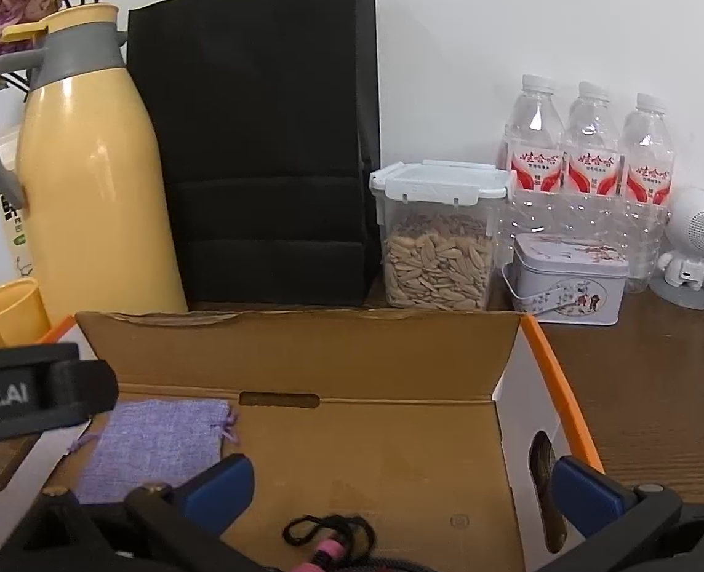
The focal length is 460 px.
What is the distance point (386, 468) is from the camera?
0.249m

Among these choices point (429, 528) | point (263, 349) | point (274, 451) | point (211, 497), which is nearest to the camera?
point (211, 497)

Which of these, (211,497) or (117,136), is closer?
(211,497)

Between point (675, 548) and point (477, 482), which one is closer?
point (675, 548)

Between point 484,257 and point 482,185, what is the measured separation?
0.210 feet

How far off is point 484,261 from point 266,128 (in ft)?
0.759

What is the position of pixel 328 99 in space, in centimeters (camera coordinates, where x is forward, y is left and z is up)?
(37.6, 2.3, 16.3)

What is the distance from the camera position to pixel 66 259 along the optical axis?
1.061 ft

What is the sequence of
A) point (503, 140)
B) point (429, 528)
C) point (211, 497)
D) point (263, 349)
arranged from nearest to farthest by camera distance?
point (211, 497) → point (429, 528) → point (263, 349) → point (503, 140)

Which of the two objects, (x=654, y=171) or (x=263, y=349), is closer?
(x=263, y=349)

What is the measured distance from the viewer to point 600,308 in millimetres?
383

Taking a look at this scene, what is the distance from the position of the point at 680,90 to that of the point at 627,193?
0.518 feet

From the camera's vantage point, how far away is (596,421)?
0.886 ft

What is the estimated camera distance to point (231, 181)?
0.432 metres

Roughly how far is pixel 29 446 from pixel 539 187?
489mm

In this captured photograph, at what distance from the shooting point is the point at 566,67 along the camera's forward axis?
41.7cm

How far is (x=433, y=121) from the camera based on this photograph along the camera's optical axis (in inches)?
18.81

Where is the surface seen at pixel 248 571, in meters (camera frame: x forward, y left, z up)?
(0.058, 0.017, -0.042)

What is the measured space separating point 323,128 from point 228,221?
0.136m

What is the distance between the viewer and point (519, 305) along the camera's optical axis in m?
0.403

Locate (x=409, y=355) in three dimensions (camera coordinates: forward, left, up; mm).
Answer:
(285, -36, -44)

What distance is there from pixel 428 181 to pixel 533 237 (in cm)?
13.1

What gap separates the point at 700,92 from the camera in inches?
15.04
